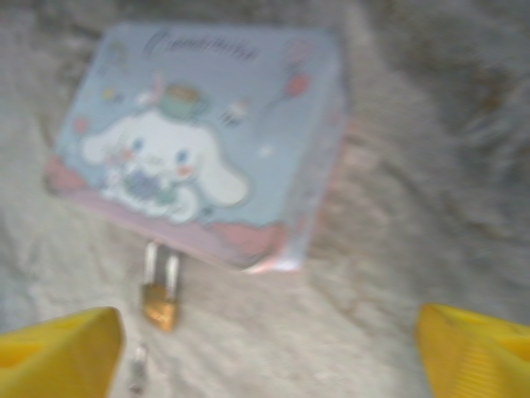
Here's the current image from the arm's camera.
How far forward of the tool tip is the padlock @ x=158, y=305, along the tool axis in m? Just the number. 0.102
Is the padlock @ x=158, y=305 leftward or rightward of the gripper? left
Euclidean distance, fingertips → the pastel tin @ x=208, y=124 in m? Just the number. 0.117
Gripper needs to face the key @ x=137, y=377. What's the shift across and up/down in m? left 0.097 and down 0.150
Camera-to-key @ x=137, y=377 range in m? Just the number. 0.239
